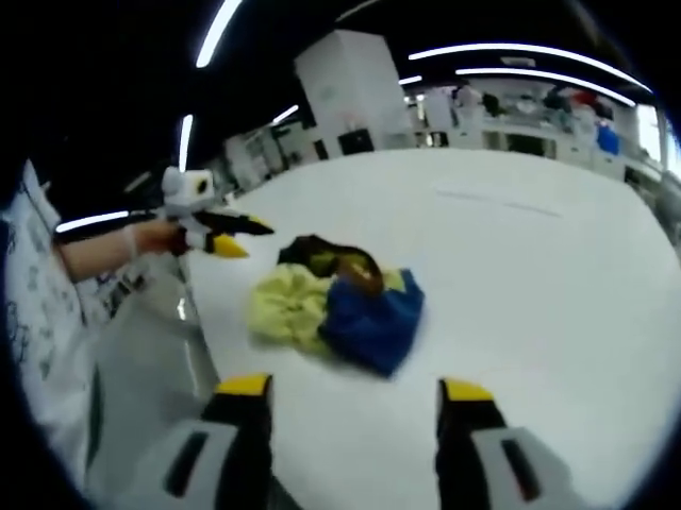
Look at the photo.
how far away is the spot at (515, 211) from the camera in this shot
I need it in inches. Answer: Close to 13.5 inches.
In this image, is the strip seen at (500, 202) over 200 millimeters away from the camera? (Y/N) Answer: Y
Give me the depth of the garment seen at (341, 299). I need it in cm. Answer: Looks like 21.7 centimeters.
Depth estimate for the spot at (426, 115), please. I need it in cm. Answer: The camera is 192.4 centimeters from the spot at (426, 115).
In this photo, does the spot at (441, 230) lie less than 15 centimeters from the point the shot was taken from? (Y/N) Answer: N
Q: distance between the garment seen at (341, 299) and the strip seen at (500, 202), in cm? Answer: 41.3 centimeters or so.
